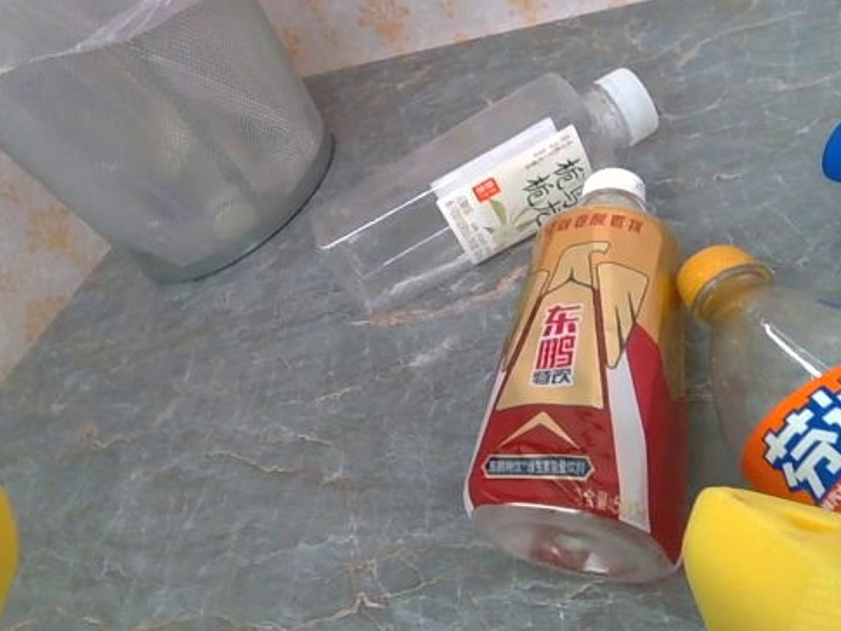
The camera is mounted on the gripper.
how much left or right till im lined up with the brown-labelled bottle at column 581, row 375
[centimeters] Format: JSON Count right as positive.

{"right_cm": 8.2}

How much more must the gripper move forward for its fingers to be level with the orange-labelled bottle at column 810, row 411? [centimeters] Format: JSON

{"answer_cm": 8.5}

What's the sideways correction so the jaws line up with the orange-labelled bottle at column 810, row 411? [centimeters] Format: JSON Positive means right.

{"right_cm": 13.1}

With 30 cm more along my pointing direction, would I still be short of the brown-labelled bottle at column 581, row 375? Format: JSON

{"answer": false}

